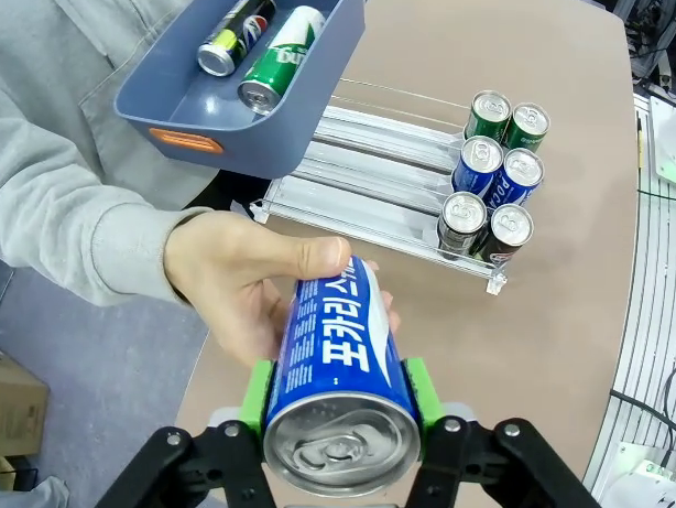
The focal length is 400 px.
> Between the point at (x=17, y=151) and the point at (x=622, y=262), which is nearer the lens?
the point at (x=17, y=151)
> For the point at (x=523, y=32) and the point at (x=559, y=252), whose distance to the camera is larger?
the point at (x=523, y=32)
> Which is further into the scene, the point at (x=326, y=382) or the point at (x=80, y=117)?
the point at (x=80, y=117)
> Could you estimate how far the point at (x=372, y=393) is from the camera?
about 4.2 inches
